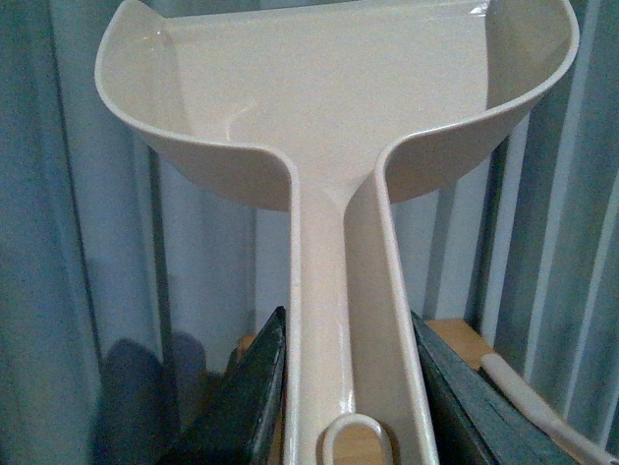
Comparing the beige dustpan @ [329, 106] and pixel [123, 360], the smaller distance from the camera belongs to the beige dustpan @ [329, 106].
From where the picture was taken, pixel [484, 259] is about 80.0 centimetres away.
From the viewpoint of this photo, pixel [566, 190] is 76.1 centimetres away.
In this image, the depth of pixel [409, 98] is roughly 20.9 centimetres.
Along the camera's viewing axis, pixel [149, 65] is 21.3 centimetres out.
Between pixel [604, 388] and pixel [566, 180], the object deeper in the scene is pixel [604, 388].
